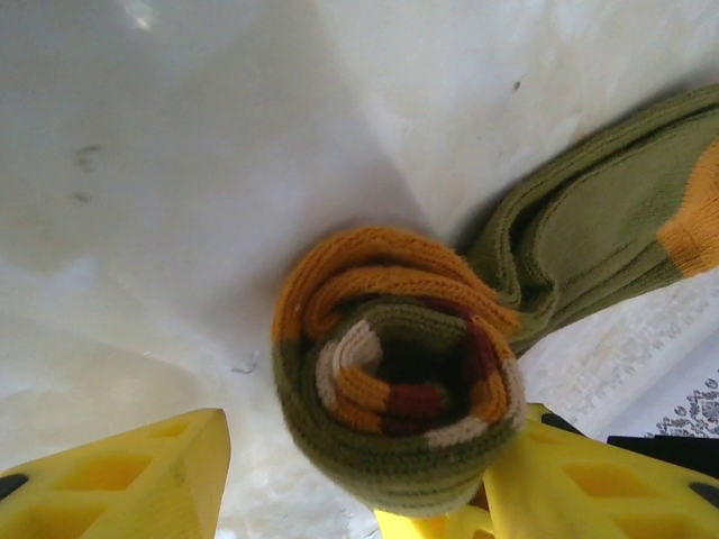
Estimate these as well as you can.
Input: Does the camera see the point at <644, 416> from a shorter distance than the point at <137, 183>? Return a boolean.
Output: False
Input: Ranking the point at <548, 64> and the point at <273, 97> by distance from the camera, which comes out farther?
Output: The point at <548, 64>.
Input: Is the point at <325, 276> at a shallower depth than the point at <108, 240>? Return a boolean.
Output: False
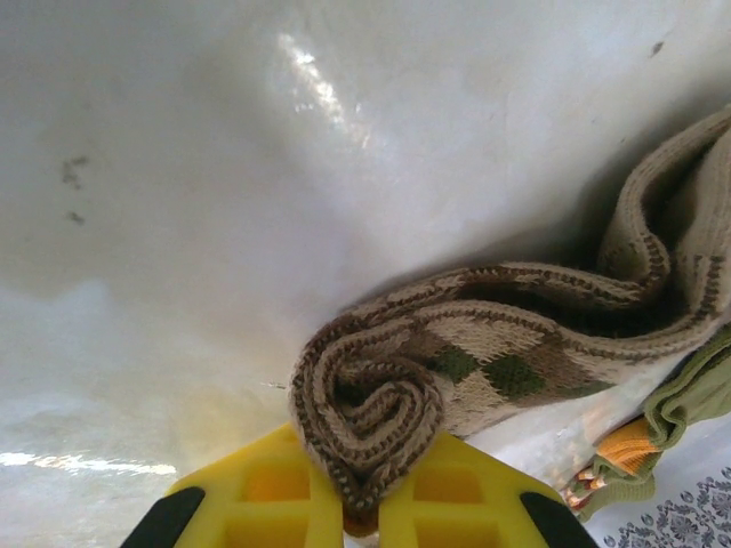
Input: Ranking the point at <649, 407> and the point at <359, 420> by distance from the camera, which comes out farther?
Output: The point at <649, 407>.
